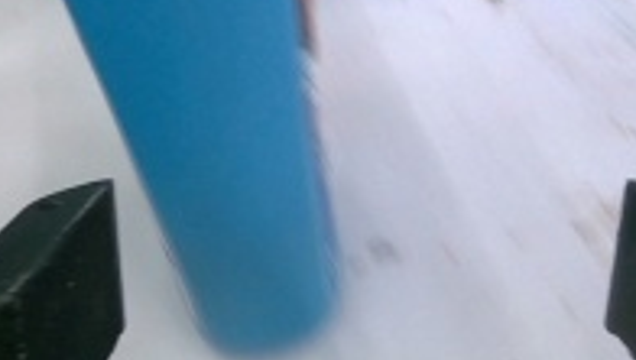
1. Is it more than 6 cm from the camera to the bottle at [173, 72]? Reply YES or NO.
YES
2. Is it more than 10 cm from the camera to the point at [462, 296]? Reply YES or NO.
YES
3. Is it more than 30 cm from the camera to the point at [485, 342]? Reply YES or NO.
NO
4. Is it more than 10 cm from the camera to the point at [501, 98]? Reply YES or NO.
YES
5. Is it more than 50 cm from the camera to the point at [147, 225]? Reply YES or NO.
NO
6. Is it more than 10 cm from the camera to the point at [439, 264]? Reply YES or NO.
YES
